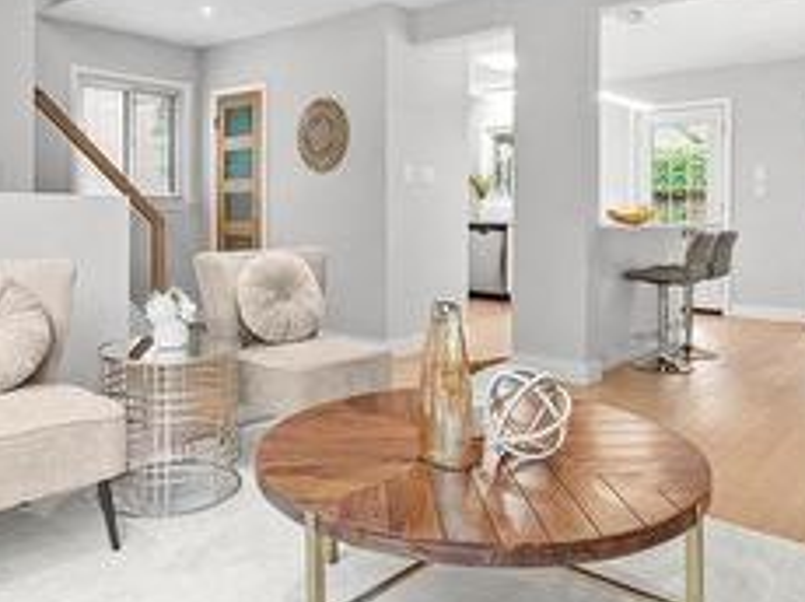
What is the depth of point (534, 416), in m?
1.609
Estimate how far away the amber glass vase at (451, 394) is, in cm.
157.1
